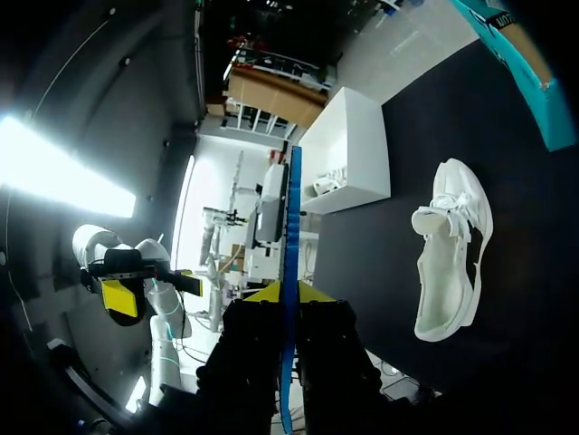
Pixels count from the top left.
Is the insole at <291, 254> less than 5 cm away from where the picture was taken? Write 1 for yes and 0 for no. 0
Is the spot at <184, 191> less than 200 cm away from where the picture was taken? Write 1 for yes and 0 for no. 0
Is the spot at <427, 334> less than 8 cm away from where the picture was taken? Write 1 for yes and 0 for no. 0
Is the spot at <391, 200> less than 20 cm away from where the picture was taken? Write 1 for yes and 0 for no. 0
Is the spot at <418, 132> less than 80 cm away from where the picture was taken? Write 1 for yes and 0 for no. 1
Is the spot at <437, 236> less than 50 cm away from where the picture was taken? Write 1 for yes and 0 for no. 1
